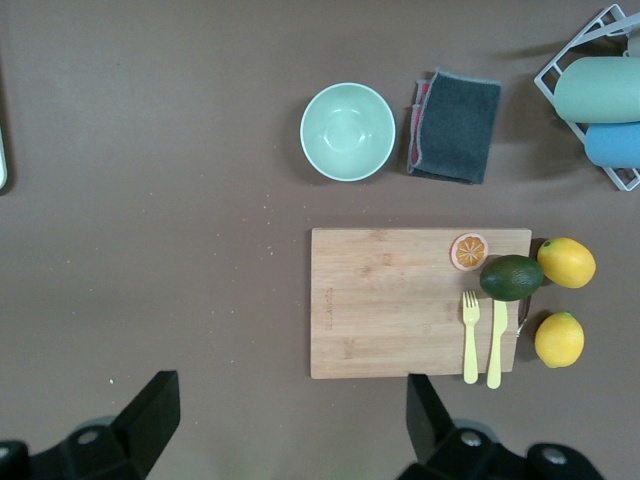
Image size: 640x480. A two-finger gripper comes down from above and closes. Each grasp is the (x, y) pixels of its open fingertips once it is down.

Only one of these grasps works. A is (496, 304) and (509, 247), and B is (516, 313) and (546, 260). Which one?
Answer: A

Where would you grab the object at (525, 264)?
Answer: [[484, 296], [534, 256]]

